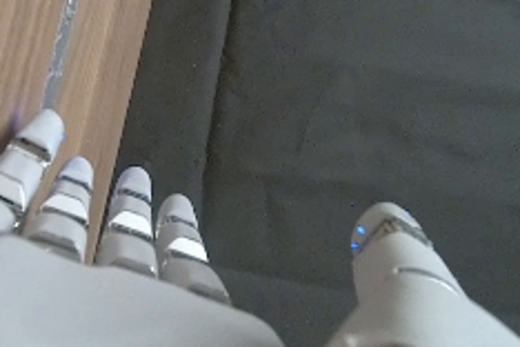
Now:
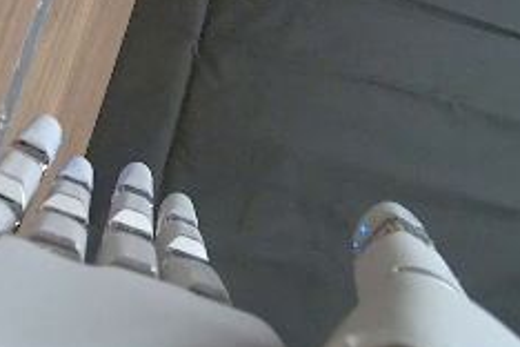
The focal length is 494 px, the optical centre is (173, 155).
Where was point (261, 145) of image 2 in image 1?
[313, 64]
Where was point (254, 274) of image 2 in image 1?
[312, 198]
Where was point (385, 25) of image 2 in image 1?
out of view
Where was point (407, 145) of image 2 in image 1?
[470, 48]
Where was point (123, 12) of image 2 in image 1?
out of view
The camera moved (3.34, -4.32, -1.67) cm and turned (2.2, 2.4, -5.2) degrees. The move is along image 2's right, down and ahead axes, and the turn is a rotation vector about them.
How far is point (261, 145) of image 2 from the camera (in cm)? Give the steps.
Match in image 1: (313, 64)
Lens distortion: small, but non-square pixels can throw off triangulation
Depth ≈ 51.7 cm
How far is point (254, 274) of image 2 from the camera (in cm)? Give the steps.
Match in image 1: (312, 198)
Lens distortion: small, but non-square pixels can throw off triangulation
Depth ≈ 51.0 cm
